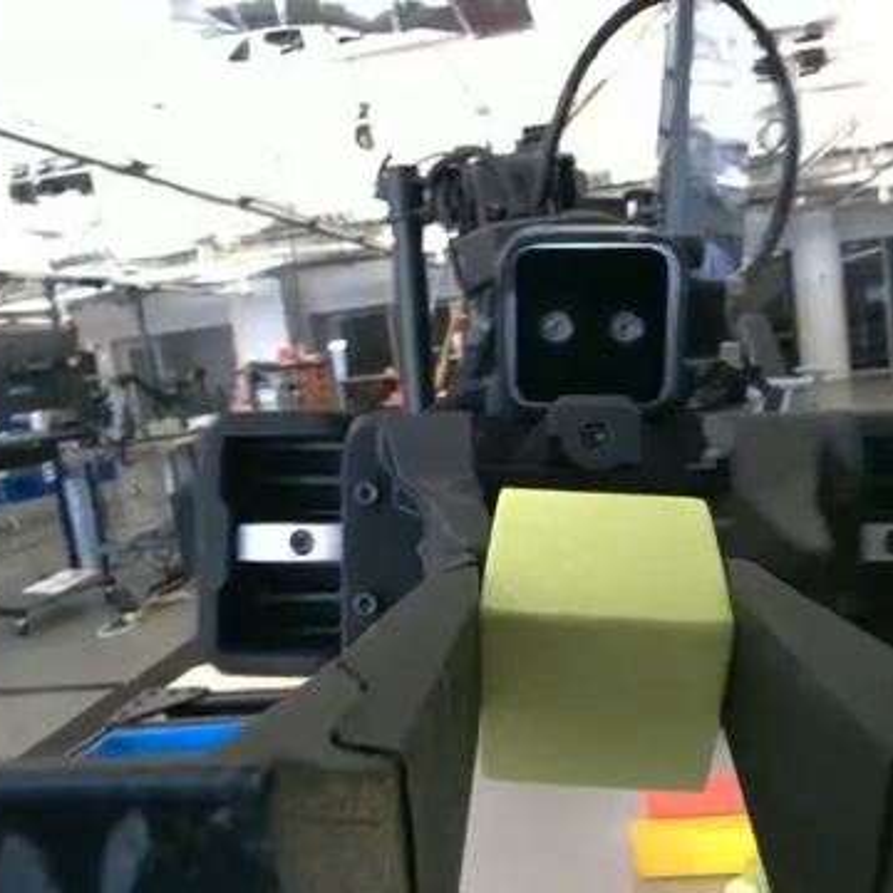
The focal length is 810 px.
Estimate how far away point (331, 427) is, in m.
0.181
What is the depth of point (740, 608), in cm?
9.2
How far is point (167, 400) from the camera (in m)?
5.257
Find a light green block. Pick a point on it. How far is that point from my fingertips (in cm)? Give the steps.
Where the fingertips would meet: pixel (600, 594), depth: about 11.0 cm
Light green block: pixel (604, 608), depth: about 9.3 cm
Forward = object depth - fingertip depth = 9.3 - 11.0 = -1.7 cm
Right of the fingertips: about -0.1 cm
Down from the fingertips: about -0.1 cm
Straight-line distance = sqrt(forward^2 + right^2 + down^2) = sqrt((-1.7)^2 + (-0.1)^2 + (-0.1)^2) = 1.7 cm
